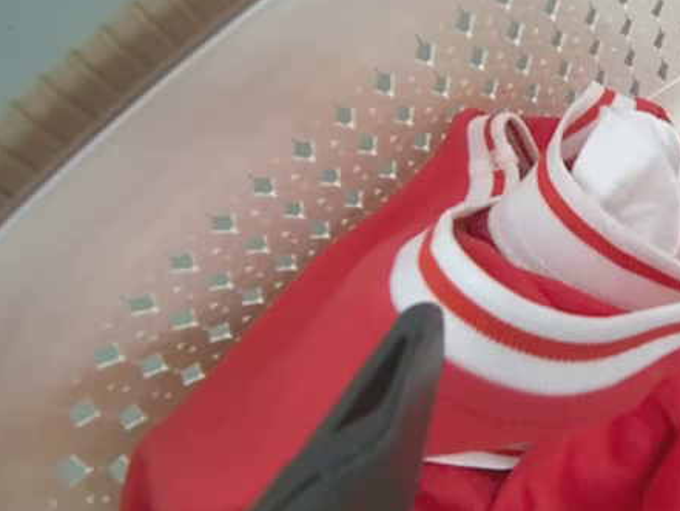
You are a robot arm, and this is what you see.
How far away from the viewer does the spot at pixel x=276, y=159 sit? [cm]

20 cm.

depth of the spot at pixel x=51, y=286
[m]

About 0.18 m.

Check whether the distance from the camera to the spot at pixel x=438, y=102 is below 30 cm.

yes

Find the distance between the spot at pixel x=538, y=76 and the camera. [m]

It's roughly 0.23 m from the lens.

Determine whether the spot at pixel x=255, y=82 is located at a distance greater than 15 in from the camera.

no

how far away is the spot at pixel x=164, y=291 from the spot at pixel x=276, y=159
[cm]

My estimate is 4 cm.

